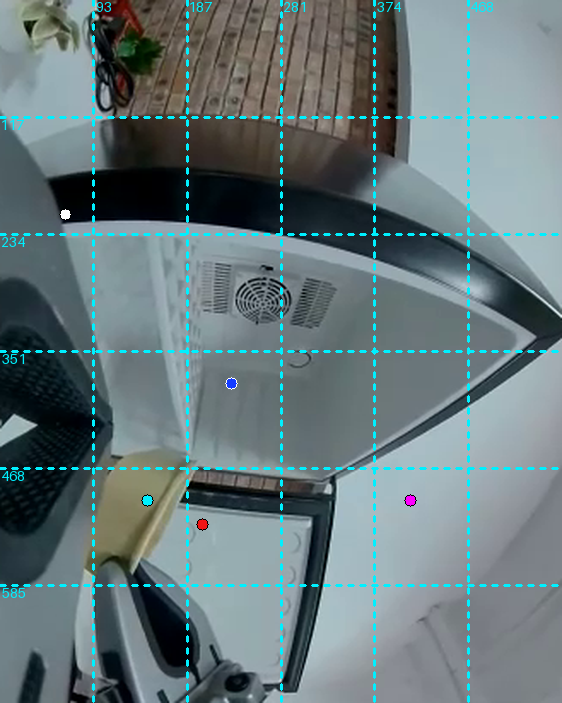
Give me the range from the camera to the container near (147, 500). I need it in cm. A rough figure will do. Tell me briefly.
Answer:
Depth: 14 centimeters.
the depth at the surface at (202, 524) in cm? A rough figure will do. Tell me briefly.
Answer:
Somewhere near 33 centimeters.
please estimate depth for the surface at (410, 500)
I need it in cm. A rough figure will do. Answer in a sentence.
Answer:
The surface at (410, 500) sits about 94 centimeters away.
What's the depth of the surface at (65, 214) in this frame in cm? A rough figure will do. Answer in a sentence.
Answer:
The surface at (65, 214) sits about 9 centimeters away.
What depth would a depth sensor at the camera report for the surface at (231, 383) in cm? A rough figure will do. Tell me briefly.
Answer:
Somewhere near 48 centimeters.
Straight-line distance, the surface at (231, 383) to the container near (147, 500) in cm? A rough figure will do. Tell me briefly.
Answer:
Straight line: 35 centimeters.
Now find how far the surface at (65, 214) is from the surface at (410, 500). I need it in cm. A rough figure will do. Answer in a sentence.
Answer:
I'd say 127 centimeters.
